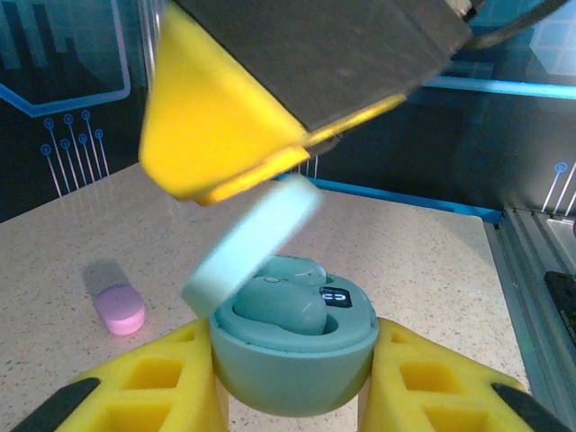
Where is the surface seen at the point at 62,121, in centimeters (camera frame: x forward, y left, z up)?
(59.1, 38.4, 16.1)

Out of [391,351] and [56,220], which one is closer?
[391,351]

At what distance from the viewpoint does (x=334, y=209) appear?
0.607m

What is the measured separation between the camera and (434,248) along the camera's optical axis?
50.6cm

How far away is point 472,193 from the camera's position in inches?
25.65

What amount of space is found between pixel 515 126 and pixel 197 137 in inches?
26.05

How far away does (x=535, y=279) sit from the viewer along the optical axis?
451mm

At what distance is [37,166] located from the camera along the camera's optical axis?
566 mm

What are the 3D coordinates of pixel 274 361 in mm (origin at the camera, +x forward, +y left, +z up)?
(64, 3, -27)

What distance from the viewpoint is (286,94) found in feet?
0.213

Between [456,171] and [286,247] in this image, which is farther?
[456,171]

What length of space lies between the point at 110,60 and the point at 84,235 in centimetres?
35.8

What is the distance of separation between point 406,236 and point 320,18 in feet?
1.661

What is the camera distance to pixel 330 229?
0.547m

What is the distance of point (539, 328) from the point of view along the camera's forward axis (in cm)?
38.3

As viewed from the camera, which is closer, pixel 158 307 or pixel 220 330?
pixel 220 330

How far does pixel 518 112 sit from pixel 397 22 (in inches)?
24.95

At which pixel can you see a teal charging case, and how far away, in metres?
[293,356], 0.063 metres

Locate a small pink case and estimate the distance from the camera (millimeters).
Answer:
(120, 309), 343 millimeters
